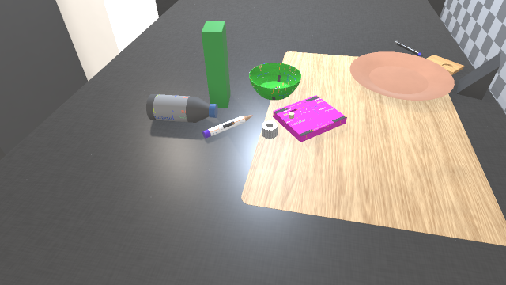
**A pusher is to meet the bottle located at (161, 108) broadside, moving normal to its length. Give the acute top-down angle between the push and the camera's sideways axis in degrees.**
About 82 degrees.

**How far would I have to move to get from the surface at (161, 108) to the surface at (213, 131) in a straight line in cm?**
About 12 cm.

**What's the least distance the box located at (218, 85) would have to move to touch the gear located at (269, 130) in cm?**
About 12 cm.

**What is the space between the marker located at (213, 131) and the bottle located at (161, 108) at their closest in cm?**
About 2 cm.

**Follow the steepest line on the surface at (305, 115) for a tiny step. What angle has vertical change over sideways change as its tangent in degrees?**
About 0 degrees.

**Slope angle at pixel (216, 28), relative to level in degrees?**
About 2 degrees.

